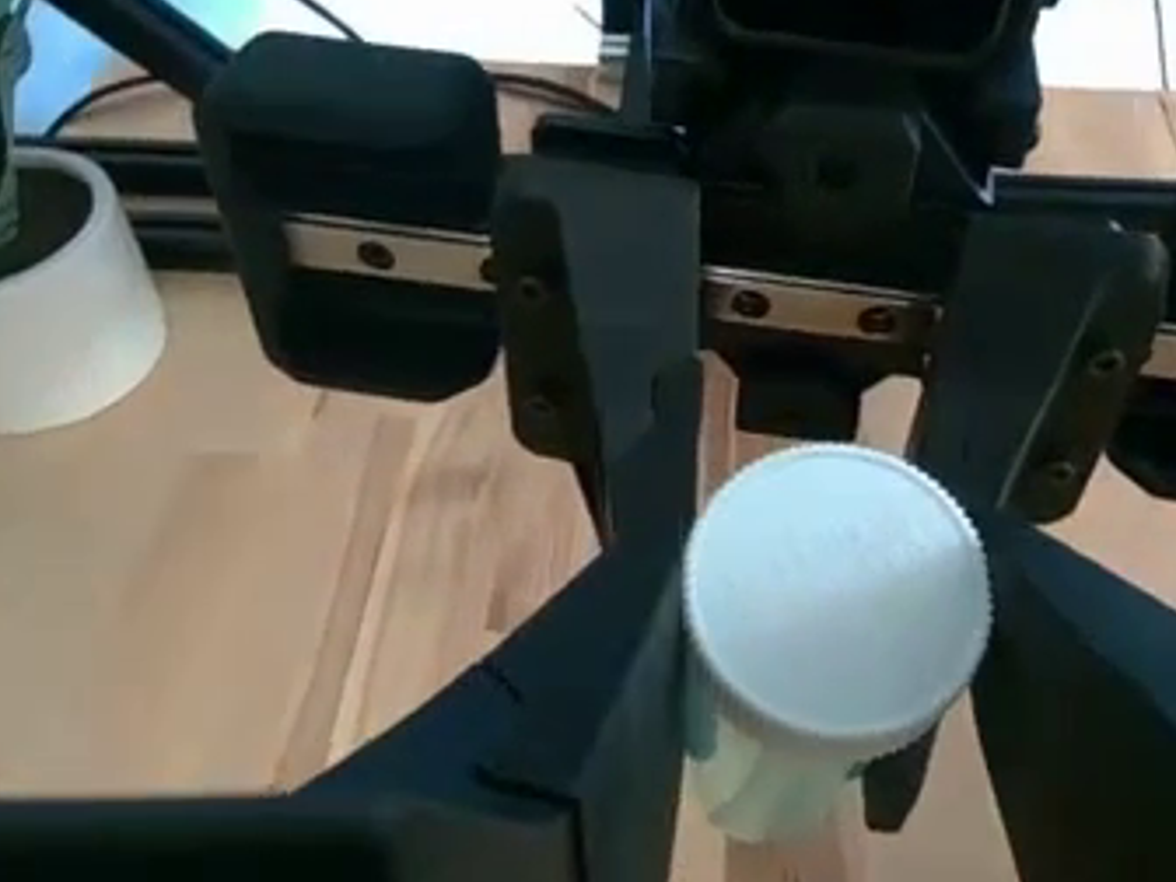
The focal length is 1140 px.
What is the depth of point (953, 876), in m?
0.35
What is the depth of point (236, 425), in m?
0.47
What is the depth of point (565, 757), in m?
0.06
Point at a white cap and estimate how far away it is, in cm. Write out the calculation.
Location: (834, 561)
Endpoints: (836, 446), (836, 754)
Size in the image = 754 - 446 = 308 px
Actual size ≈ 2.6 cm
Distance = focal length · actual size / size in the image = 1140 · 2.6 / 308 = 9.6 cm
